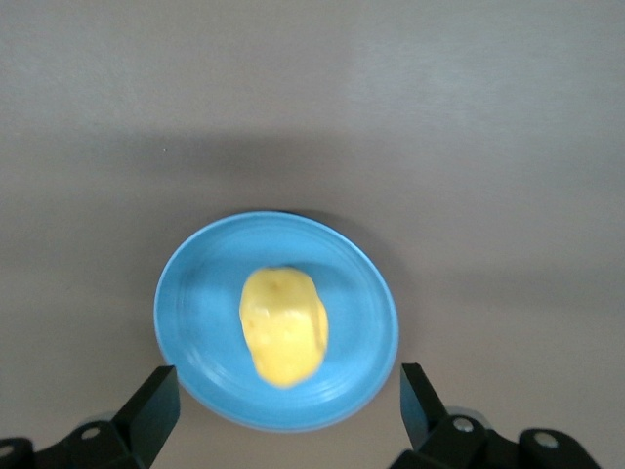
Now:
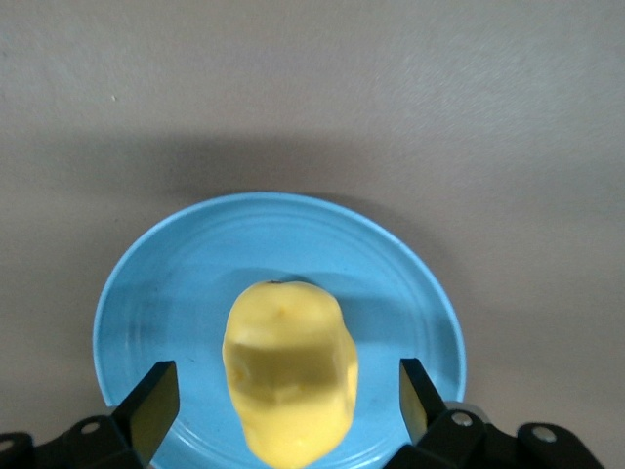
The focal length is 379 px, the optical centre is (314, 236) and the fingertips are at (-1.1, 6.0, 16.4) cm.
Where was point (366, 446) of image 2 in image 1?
[336, 380]
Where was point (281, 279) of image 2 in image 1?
[277, 266]
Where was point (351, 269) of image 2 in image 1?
[322, 257]
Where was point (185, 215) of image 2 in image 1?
[212, 227]
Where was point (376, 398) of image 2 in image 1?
[341, 346]
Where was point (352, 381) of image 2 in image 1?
[323, 331]
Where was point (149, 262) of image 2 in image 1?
[191, 255]
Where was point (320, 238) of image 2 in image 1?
[302, 238]
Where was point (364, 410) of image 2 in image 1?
[333, 355]
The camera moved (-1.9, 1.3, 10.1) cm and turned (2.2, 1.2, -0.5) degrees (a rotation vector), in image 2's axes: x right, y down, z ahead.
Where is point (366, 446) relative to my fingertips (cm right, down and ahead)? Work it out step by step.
Match in image 1: (336, 380)
Lens distortion: small
Corrected for the turn = (336, 380) rotated by (-2.2, -1.2, 0.5) degrees = (327, 397)
Parallax in y = 397 - 446 = -49 px
Pixels from centre = 397 - 236 = 161 px
Depth = (focal length * move down - pixels from centre * move ahead) / parallax = (379 * 1.3 - 161 * 10.1) / (-49) = (492.7 - 1626.1) / (-49) = -1133.4 / (-49) = 23.1 cm
Right of the camera = (x - centre x) * depth / focal length = (366 - 314) * 23.1 / 379 = 3.2 cm
Down from the camera = (y - centre y) * depth / focal length = (446 - 236) * 23.1 / 379 = 12.8 cm
Offset = (right, down, depth) - fingertips = (3.2, 12.8, 23.1) - (-1.1, 6.0, 16.4) = (4.3, 6.8, 6.7) cm
Between the fingers? no
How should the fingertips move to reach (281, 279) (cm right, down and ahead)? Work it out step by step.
Match in image 1: (277, 266)
Lens distortion: small
Corrected for the turn = (277, 266) rotated by (-2.2, -1.2, 0.5) degrees = (268, 280)
Parallax in x = 268 - 281 = -13 px
Pixels from centre = 268 - 314 = -46 px
Depth = (focal length * move right - pixels from centre * move ahead) / parallax = (379 * (-1.9) - (-46) * 10.1) / (-13) = (-720.1 - (-464.6)) / (-13) = -255.5 / (-13) = 19.7 cm
Right of the camera = (x - centre x) * depth / focal length = (281 - 314) * 19.7 / 379 = -1.7 cm
Down from the camera = (y - centre y) * depth / focal length = (279 - 236) * 19.7 / 379 = 2.2 cm
Offset = (right, down, depth) - fingertips = (-1.7, 2.2, 19.7) - (-1.1, 6.0, 16.4) = (-0.6, -3.8, 3.3) cm
Between the fingers? no
